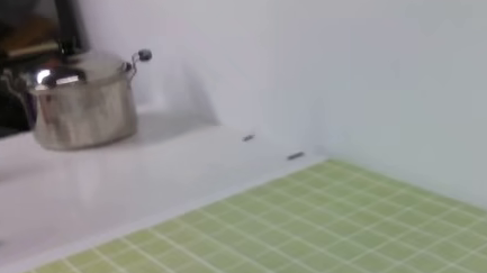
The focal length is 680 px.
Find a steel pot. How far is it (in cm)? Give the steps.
Location: (74, 94)
Edges: (76, 53), (80, 148)
Apparent size = √((80 − 76)² + (148 − 53)²) = 95 px
Actual size ≈ 18.0 cm
Depth = focal length × actual size ÷ apparent size = 680 × 18.0 ÷ 95 = 128.8 cm
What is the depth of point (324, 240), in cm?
85.6
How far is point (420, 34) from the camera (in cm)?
89.1
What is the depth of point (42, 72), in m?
1.230
